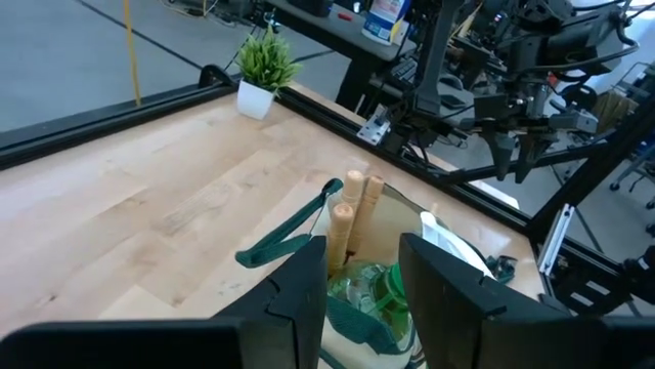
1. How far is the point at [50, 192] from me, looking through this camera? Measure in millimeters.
363 mm
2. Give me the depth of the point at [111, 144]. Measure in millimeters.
459 mm
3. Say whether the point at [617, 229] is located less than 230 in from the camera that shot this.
yes
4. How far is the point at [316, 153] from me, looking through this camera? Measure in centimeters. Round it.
66 cm
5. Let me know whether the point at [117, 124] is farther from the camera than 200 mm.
yes
